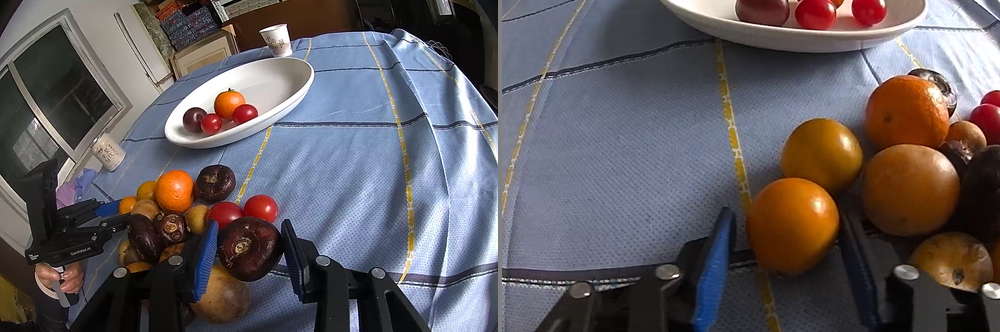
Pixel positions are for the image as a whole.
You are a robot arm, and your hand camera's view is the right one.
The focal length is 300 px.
required jaw opening for the orange fruit at pixel (793, 226)	4 cm.
the orange fruit at pixel (793, 226)/the dark plum at pixel (762, 3) farther from lens	The dark plum.
